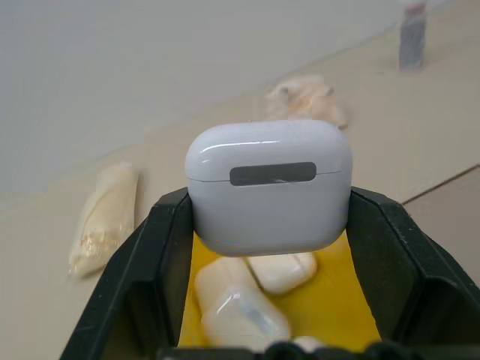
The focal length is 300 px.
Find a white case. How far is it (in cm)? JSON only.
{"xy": [268, 184], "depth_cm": 8.4}
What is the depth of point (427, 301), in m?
0.061
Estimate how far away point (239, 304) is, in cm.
17.7
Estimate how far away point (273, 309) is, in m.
0.179
